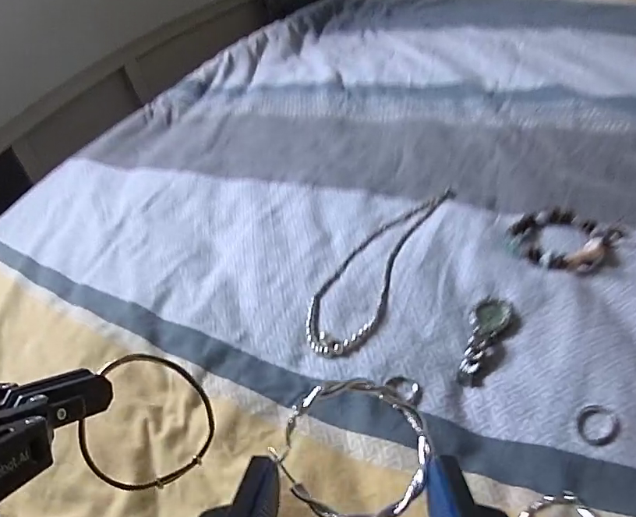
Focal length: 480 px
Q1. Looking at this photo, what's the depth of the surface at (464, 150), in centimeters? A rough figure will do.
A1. 43cm

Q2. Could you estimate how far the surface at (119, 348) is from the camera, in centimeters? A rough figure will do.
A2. 34cm

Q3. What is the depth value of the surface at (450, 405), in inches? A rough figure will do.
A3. 9in

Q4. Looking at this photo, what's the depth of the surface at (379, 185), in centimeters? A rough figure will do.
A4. 42cm

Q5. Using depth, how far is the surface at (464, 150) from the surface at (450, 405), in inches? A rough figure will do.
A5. 11in

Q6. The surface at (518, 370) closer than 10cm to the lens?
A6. nope

